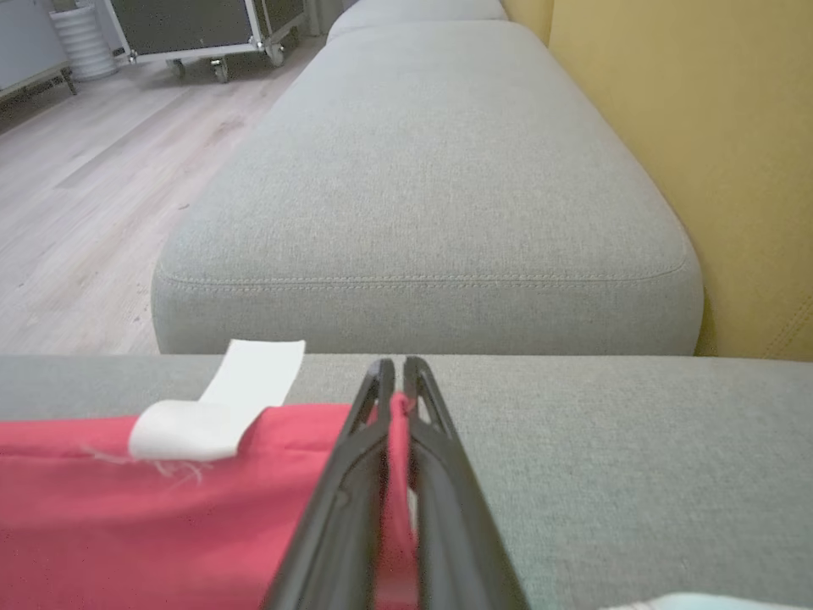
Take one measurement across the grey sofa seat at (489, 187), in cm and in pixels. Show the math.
Real span: about 50.0 cm
Edges: (207, 187), (655, 187)
Span in pixels = 655 - 207 = 448 px
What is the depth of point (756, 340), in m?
0.37
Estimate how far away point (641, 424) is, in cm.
22.2
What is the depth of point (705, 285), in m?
0.41
